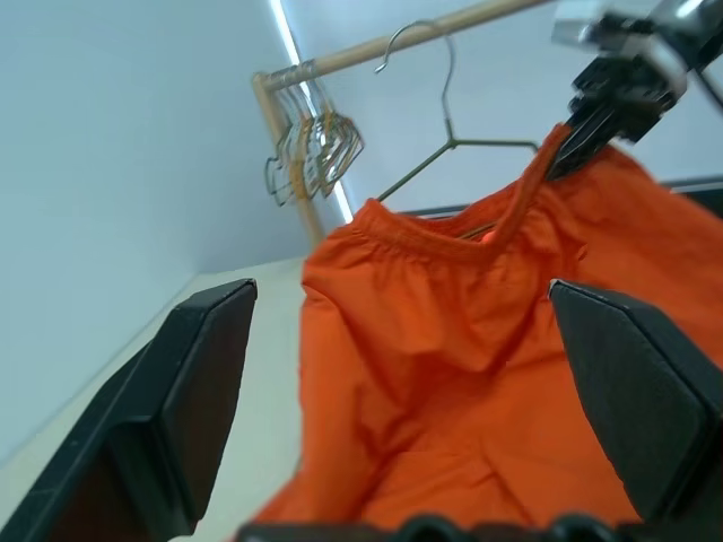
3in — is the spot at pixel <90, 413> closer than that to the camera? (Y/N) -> Y
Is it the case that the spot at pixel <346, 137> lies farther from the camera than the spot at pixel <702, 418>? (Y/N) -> Y
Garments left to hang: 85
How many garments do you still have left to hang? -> I have 85 garments left to hang.
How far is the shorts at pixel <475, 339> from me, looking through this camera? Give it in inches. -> 13.2
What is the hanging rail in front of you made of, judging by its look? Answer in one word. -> Wood
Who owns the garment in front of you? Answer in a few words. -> Can't tell from the photo.
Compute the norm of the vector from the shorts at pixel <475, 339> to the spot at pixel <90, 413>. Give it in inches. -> 11.8
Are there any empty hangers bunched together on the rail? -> Yes, several empty hangers are bunched together near the end of the rail.
